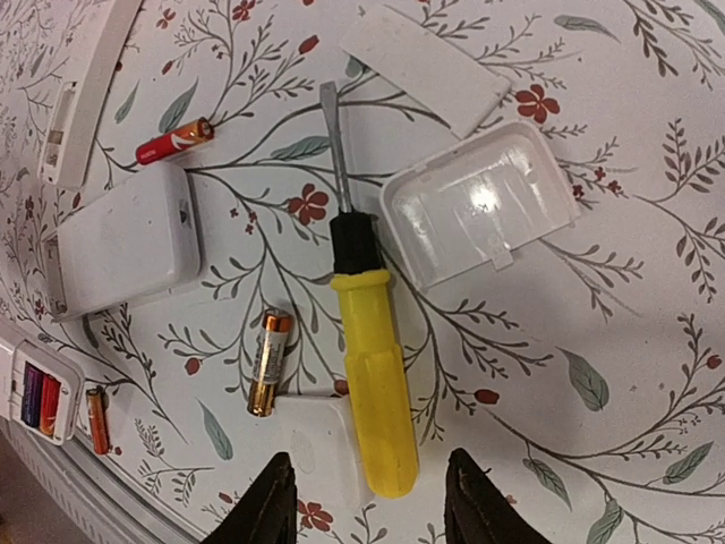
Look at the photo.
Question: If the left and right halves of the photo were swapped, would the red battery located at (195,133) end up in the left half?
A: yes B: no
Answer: B: no

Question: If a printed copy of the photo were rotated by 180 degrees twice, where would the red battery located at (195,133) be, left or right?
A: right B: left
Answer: B: left

